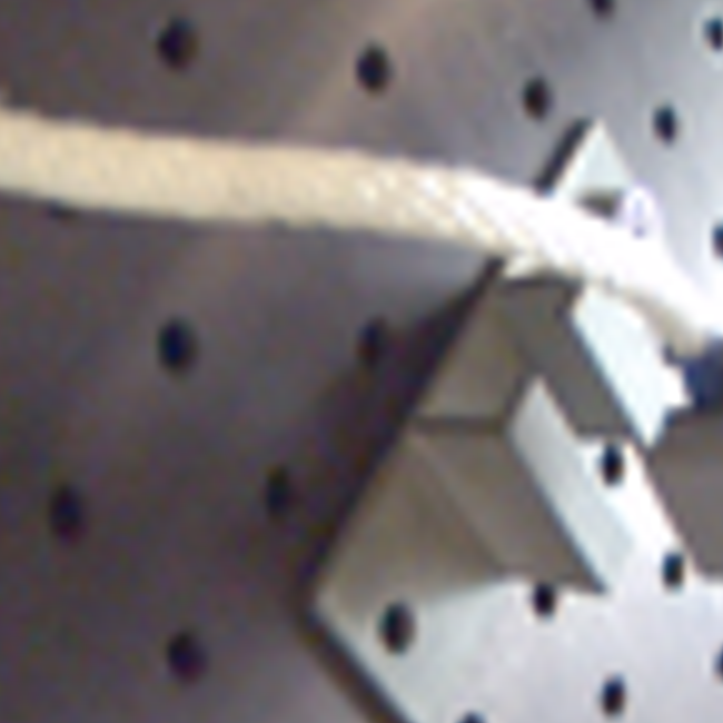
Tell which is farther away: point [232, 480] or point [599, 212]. point [599, 212]
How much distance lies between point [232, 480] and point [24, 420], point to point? 34 mm
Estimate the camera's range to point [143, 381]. 156 mm
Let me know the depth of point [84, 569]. 151 mm
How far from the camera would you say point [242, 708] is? 163 mm
